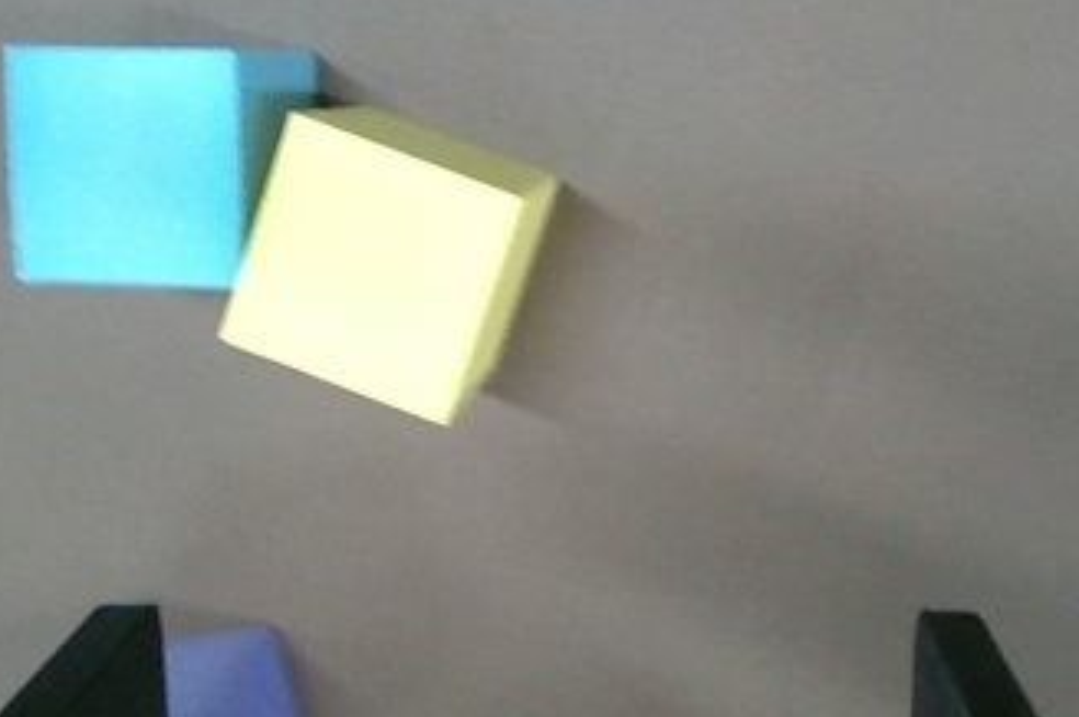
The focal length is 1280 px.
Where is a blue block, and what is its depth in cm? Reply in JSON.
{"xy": [136, 146], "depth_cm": 31.5}
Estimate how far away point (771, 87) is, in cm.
36.0
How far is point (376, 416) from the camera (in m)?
0.383
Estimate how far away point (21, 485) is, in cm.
39.7
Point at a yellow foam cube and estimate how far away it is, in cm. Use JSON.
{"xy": [399, 231], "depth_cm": 31.1}
